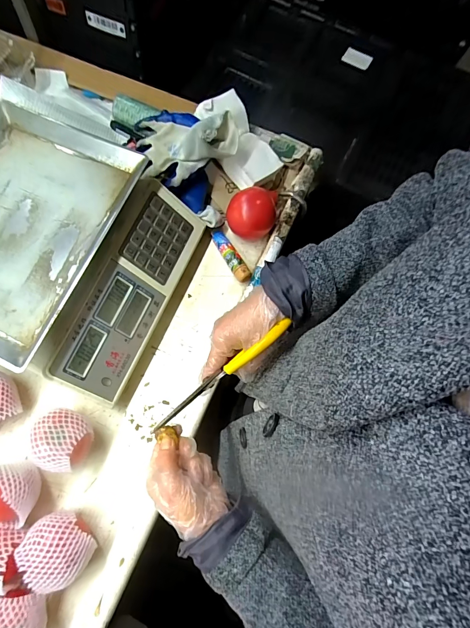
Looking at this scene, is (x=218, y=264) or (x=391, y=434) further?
(x=218, y=264)

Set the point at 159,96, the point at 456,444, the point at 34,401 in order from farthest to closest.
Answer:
the point at 159,96
the point at 34,401
the point at 456,444

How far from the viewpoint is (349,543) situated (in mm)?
165

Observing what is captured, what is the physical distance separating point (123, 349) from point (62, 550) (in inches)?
10.86

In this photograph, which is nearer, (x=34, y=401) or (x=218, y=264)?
(x=34, y=401)

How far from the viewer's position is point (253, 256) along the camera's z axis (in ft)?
1.92

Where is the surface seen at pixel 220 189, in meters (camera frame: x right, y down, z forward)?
(-0.038, -0.211, 0.600)

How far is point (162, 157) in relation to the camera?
551 mm

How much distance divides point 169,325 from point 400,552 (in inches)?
17.18

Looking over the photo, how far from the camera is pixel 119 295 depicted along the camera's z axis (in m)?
0.46

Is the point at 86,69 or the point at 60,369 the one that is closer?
the point at 60,369

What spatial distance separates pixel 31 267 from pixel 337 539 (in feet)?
1.49

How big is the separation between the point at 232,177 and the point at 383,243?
0.33 meters

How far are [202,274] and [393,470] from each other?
1.464 feet

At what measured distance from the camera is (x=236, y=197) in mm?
561

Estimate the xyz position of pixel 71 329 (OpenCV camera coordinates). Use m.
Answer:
(-0.230, 0.024, 0.405)

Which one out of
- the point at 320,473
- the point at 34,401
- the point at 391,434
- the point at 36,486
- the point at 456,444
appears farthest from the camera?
the point at 34,401

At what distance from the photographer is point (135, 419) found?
1.499ft

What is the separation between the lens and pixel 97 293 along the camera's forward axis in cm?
43.1

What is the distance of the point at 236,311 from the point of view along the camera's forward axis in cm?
35.5

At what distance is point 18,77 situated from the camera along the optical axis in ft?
2.01

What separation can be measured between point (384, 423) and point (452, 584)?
0.07m

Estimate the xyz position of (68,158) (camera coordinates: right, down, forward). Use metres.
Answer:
(-0.253, -0.223, 0.470)
